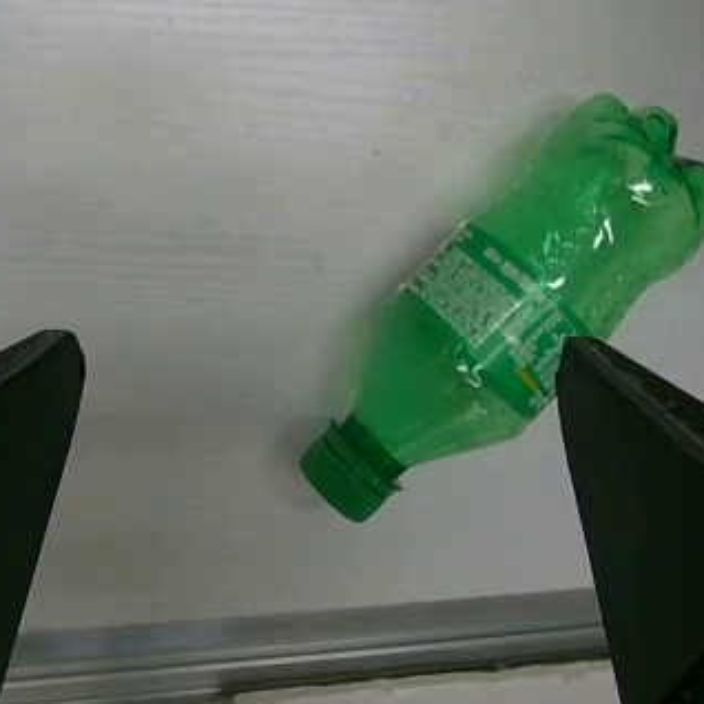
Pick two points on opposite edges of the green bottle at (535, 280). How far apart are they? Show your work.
True size ≈ 15.5 cm
Endpoints: (326, 496), (675, 138)
Apparent size = √((675 − 326)² + (496 − 138)²) = 500 px
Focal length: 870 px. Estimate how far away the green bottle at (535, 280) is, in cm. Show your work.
Depth = focal length × true size ÷ apparent size = 870 × 15.5 ÷ 500 = 27.0 cm
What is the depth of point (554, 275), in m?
0.257
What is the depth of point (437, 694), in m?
0.338
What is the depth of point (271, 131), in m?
0.285
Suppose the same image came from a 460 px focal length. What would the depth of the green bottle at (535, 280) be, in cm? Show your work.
Depth = focal length × true size ÷ apparent size = 460 × 15.5 ÷ 500 = 14.3 cm
